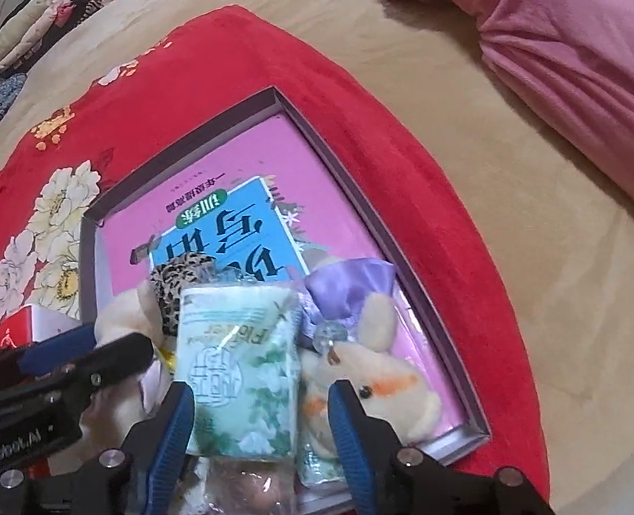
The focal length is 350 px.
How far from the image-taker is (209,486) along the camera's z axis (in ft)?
0.472

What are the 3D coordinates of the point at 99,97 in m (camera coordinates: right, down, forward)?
(-0.344, -0.280, 0.461)

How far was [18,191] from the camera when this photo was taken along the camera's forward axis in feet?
1.448

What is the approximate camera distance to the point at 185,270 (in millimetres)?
214

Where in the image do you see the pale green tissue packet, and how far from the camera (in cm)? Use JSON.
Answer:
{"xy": [239, 374], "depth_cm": 13.2}

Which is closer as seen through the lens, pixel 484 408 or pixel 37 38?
pixel 484 408

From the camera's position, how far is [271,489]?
135mm

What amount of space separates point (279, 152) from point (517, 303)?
21.1 cm

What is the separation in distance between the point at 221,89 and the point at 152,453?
387 millimetres

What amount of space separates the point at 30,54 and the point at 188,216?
1849 mm

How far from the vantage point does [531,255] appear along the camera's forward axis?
0.199m

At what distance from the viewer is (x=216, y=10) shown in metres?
0.487

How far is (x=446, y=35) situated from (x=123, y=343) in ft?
1.386

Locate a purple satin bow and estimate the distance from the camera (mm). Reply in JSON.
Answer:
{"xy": [351, 287], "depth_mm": 159}

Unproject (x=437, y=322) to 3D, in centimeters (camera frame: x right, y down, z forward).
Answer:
(5.9, 3.0, 16.2)

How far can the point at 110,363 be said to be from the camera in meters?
0.133

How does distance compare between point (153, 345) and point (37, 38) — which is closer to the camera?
point (153, 345)

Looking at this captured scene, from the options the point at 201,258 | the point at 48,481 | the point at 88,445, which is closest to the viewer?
the point at 48,481

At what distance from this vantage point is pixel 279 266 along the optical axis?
0.234 meters
